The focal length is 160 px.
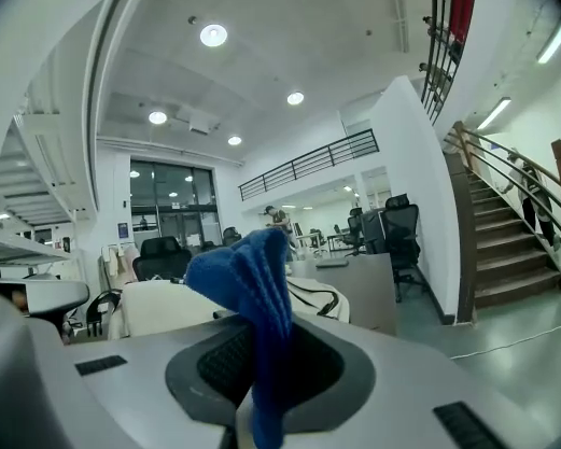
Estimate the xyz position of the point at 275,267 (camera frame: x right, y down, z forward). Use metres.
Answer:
(-0.003, 0.025, 0.092)

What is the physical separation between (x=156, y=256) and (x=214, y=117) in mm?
5900

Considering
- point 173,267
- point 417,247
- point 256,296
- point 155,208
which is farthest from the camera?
point 155,208

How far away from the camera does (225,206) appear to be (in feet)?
21.66

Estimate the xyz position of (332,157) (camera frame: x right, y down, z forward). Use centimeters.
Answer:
(174.6, -225.9, 515.6)

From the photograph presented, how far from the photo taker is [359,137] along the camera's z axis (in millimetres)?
4780

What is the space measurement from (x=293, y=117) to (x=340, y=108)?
1.87 metres

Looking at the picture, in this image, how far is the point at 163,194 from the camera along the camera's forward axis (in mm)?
4921

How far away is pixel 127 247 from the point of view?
354.0cm

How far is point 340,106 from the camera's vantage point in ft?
16.62

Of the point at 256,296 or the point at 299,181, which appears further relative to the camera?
the point at 299,181

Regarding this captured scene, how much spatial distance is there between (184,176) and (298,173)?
4447 millimetres

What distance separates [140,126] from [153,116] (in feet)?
4.16

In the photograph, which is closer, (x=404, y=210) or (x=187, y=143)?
(x=404, y=210)

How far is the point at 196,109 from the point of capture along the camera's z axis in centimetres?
444.2

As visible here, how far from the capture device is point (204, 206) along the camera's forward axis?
6109 mm

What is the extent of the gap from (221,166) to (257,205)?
8.116ft

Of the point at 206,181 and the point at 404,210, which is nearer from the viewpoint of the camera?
the point at 404,210

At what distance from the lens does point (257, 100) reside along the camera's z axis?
4.92m

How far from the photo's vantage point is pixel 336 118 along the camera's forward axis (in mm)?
5080

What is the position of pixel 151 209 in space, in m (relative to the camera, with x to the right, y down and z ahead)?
(-4.304, -0.543, 4.519)

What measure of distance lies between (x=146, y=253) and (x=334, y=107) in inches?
273.29

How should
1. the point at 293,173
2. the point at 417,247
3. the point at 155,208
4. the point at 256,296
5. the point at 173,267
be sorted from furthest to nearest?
the point at 293,173 > the point at 155,208 > the point at 417,247 > the point at 173,267 > the point at 256,296
